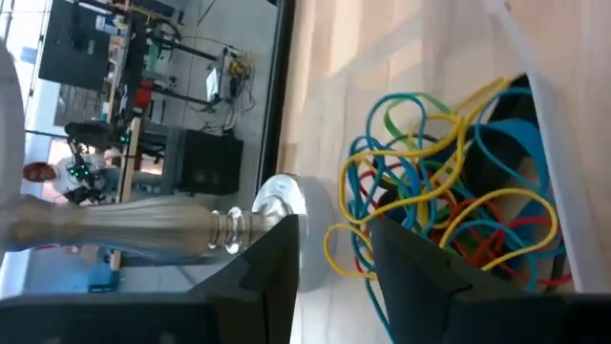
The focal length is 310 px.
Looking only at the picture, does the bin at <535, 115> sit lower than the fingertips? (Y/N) N.
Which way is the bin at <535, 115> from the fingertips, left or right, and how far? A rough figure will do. 4 inches right, more or less.
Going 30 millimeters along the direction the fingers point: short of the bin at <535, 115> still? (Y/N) Y
